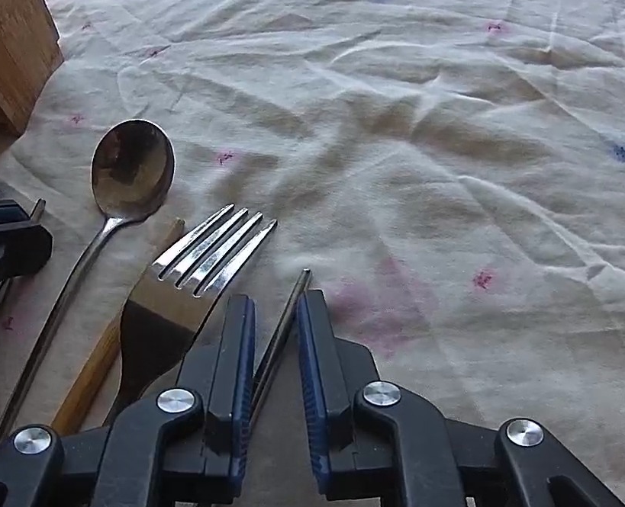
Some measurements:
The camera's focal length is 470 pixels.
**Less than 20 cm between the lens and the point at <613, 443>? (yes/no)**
Yes

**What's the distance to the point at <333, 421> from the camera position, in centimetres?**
8.1 cm

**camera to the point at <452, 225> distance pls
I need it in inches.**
5.4 in

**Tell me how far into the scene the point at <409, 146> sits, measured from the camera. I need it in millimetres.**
153 mm

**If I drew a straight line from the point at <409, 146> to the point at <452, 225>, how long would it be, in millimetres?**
33 mm

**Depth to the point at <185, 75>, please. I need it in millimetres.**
183 mm

